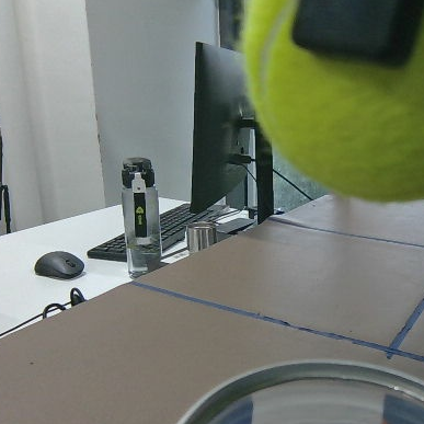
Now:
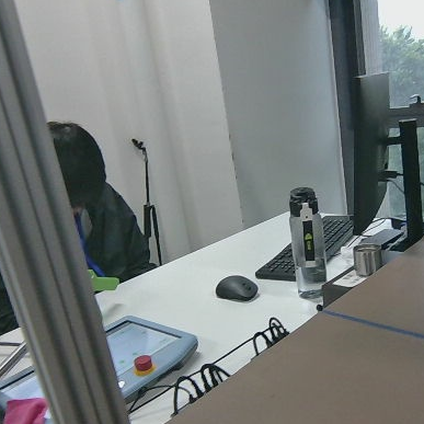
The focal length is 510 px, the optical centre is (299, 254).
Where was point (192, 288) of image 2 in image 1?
[9, 263]
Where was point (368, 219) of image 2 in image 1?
[210, 200]
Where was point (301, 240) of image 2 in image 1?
[132, 214]
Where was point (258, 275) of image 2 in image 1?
[90, 254]
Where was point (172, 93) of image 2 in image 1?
[35, 63]
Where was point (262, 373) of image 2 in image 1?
[30, 339]
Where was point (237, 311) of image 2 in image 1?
[52, 288]
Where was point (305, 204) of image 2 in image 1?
[137, 174]
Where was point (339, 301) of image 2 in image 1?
[153, 274]
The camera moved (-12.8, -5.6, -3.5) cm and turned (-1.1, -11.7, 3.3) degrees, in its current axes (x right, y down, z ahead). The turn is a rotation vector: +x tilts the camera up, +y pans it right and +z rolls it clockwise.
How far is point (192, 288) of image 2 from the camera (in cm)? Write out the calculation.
Same point in image 1: (9, 263)
Lens distortion: small
With the camera's turn undone = (9, 263) rotated by (1.1, 11.7, -3.3) degrees = (135, 265)
Parallax in x = 135 - 192 = -57 px
Pixels from centre = 135 - 299 = -164 px
Depth = (focal length * move right - pixels from centre * move ahead) / parallax = (510 * (-12.8) - (-164) * (-3.5)) / (-57) = (-6528 - 574) / (-57) = -7102 / (-57) = 124.6 cm
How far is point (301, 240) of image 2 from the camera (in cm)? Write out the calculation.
Same point in image 1: (132, 214)
Lens distortion: small
With the camera's turn undone = (132, 214) rotated by (1.1, 11.7, -3.3) degrees = (239, 212)
Parallax in x = 239 - 301 = -62 px
Pixels from centre = 239 - 299 = -60 px
Depth = (focal length * move right - pixels from centre * move ahead) / parallax = (510 * (-12.8) - (-60) * (-3.5)) / (-62) = (-6528 - 210) / (-62) = -6738 / (-62) = 108.7 cm
